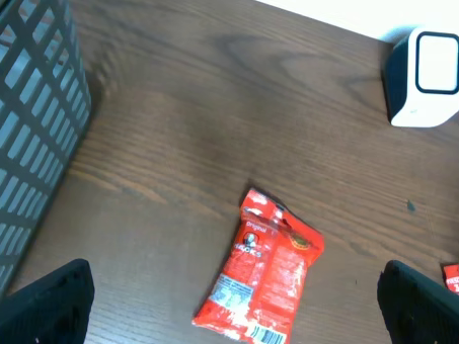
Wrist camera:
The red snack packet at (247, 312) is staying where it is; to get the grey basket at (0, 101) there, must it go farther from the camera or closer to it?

farther

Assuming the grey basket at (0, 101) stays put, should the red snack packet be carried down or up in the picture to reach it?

up

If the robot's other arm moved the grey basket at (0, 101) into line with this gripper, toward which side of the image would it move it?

right

